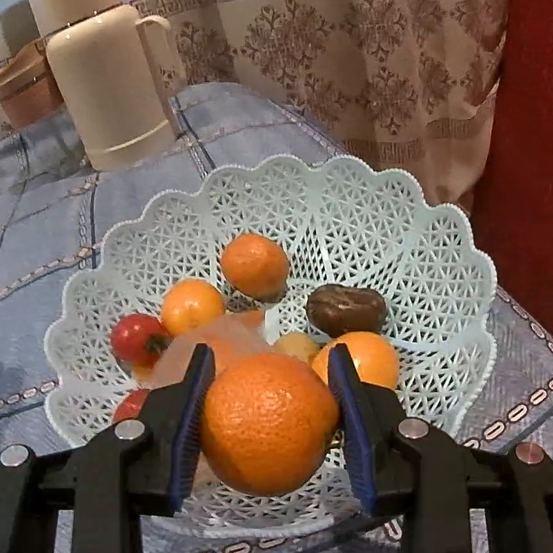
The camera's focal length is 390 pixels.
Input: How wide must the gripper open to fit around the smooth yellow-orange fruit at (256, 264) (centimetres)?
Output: 4.0
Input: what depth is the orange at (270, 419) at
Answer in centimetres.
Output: 8.5
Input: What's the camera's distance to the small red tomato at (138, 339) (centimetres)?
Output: 19.0
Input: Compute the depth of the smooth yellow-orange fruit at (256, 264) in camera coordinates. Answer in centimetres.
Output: 21.7
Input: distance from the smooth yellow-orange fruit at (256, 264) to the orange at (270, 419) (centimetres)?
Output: 13.7
